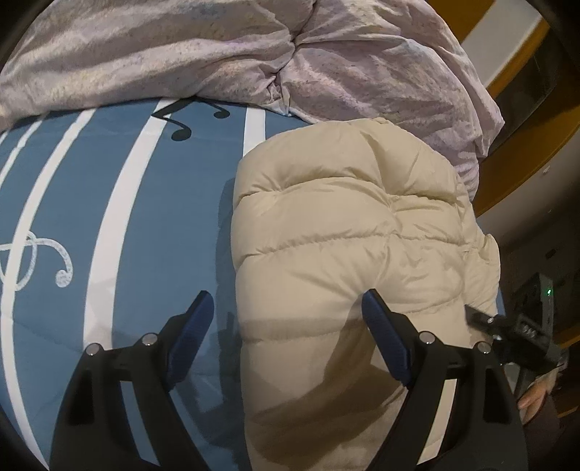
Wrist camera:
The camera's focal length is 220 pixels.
Distance, the cream puffer jacket @ (344, 225) to the surface at (174, 286)? Round it. 5 inches
Which is nearer to the camera, would you say: the surface at (386, 237) or the surface at (464, 181)? the surface at (386, 237)
Determine whether the cream puffer jacket @ (344, 225) is positioned at a distance of less than 3 inches from the camera. no
what depth is the surface at (194, 80) at
Round it. 9 inches
Measure the straight-line distance from the surface at (194, 80) to the surface at (464, 181). Round it. 24 inches
Relative to the surface at (322, 235), how far back does the surface at (137, 76) sit? Round it. 2 inches
distance camera the surface at (159, 215)
Round it. 7 inches
Distance from the surface at (137, 76) to the surface at (386, 237)? Round it. 13 inches
